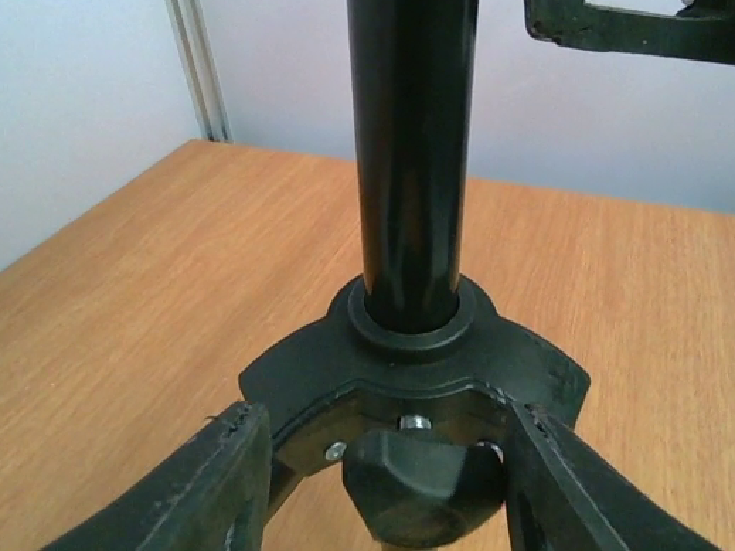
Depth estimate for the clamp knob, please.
0.087 m.
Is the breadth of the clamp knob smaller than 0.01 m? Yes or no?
No.
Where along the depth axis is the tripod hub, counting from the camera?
Depth: 0.107 m.
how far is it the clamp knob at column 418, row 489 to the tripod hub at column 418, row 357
Straight line: 0.026 m.
